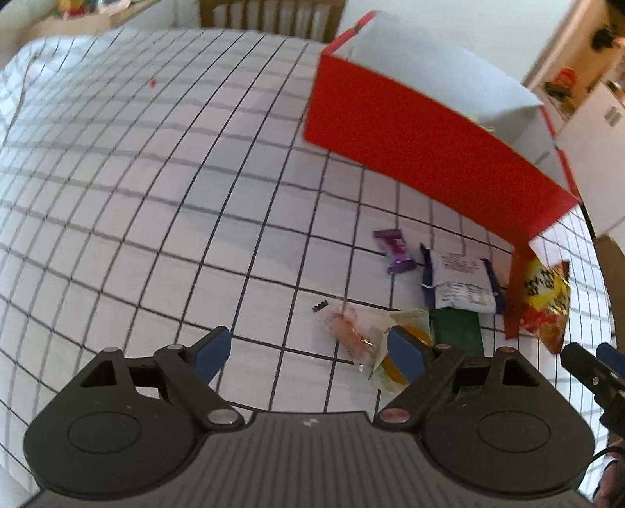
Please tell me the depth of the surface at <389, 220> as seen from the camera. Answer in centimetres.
approximately 25.8 centimetres
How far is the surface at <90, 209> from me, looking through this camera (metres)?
approximately 0.213 metres
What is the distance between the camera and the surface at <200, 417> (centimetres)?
approximately 5.8 centimetres
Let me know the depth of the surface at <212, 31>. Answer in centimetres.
approximately 37.6 centimetres
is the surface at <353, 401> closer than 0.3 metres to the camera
yes
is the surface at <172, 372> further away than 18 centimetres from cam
no
